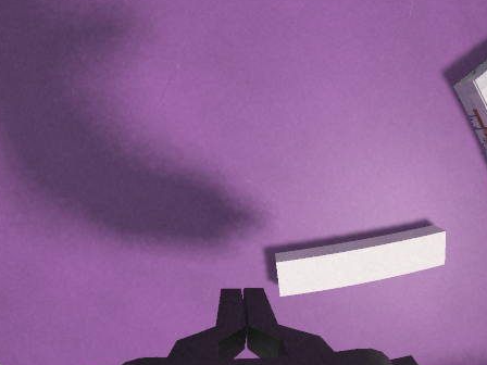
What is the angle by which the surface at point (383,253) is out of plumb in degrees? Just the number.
90

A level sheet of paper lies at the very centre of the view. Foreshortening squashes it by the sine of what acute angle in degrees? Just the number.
82

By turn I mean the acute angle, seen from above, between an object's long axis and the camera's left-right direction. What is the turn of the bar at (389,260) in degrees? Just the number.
9

